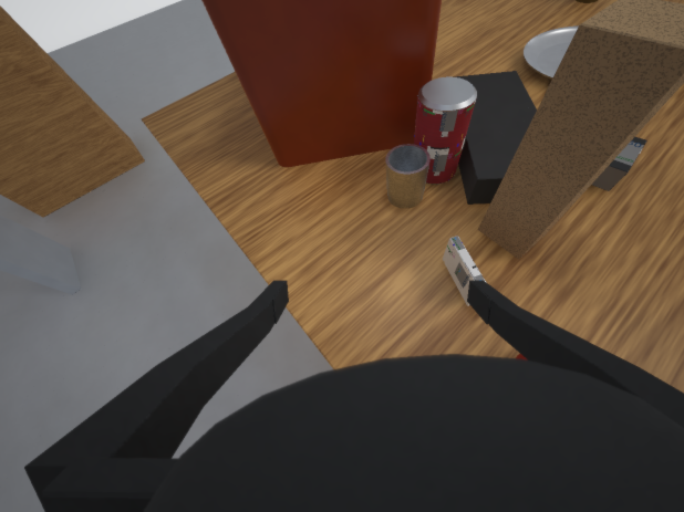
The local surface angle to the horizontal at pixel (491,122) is 0°.
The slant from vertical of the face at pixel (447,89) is 90°.
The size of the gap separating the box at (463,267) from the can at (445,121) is 120 mm.
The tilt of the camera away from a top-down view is 31°.
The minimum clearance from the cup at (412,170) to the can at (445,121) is 5 mm.
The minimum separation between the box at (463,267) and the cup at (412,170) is 88 mm.
